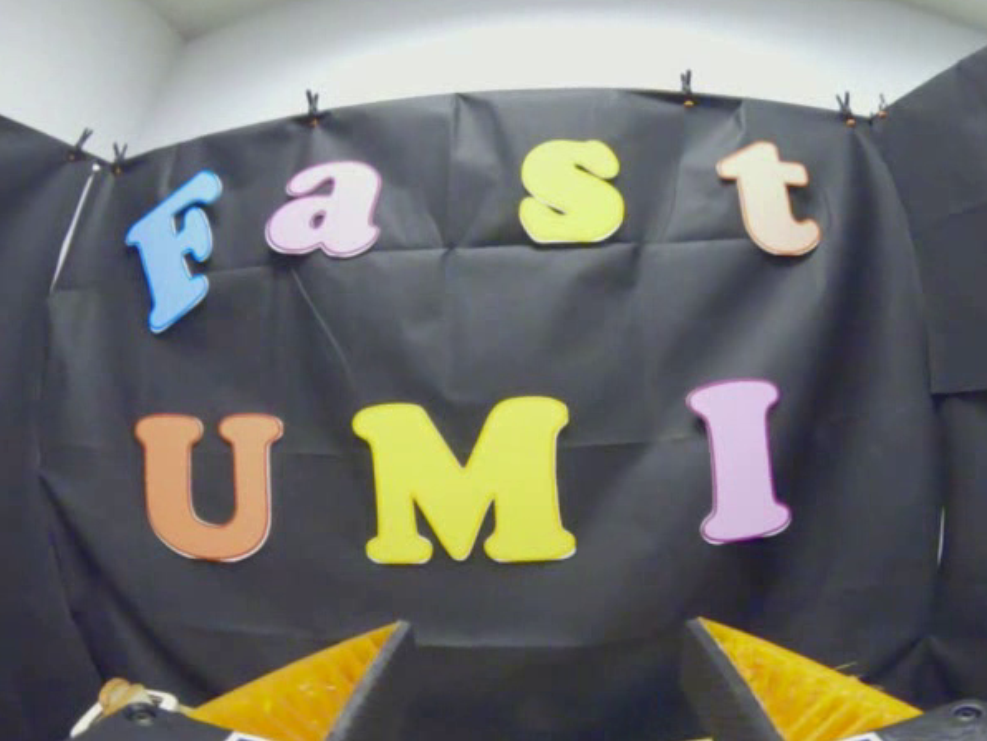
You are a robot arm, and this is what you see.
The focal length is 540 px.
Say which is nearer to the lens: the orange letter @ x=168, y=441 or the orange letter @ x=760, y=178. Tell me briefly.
Looks like the orange letter @ x=168, y=441.

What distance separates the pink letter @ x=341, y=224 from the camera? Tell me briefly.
83.1 centimetres.

